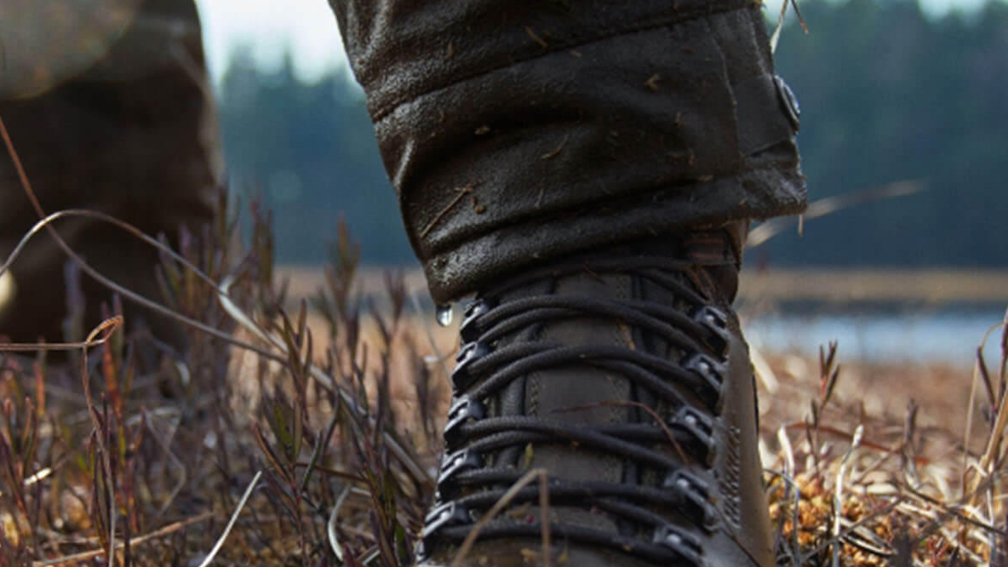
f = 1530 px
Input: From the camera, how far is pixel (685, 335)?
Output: 49.8 cm
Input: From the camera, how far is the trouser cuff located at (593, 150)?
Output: 48.4 cm
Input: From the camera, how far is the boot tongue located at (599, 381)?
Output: 48.4 cm
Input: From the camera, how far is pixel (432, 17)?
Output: 49.5 cm
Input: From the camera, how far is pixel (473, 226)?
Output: 50.9 cm
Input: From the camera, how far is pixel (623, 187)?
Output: 48.6 cm
